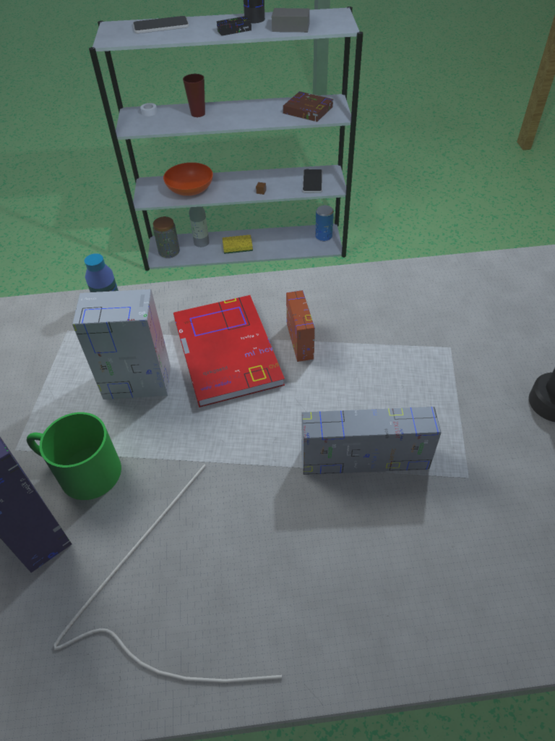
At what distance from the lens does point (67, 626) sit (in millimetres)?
680

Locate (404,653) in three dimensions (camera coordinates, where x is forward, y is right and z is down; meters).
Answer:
(0.655, 0.141, 0.314)

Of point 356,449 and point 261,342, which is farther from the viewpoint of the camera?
point 261,342

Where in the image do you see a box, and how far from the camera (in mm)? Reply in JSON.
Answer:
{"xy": [123, 343], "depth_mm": 807}

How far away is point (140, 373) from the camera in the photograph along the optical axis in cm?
85.6

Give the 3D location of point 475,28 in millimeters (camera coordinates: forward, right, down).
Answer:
(3594, 1207, -2078)

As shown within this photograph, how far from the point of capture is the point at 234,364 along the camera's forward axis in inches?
36.04

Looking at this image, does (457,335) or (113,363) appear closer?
(113,363)

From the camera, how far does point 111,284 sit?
0.978 meters

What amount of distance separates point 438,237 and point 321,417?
1.729 meters

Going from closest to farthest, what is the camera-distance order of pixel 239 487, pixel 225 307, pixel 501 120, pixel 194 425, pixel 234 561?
pixel 234 561 → pixel 239 487 → pixel 194 425 → pixel 225 307 → pixel 501 120

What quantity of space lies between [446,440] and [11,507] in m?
0.564

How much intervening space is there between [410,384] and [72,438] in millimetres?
497

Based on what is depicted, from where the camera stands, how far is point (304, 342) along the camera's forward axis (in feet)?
2.969

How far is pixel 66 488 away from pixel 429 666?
0.490 meters

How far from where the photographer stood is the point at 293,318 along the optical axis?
900 mm

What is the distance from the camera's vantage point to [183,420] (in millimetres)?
869

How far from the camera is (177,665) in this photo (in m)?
0.654

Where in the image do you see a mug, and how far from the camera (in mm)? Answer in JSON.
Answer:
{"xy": [75, 448], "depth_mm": 825}
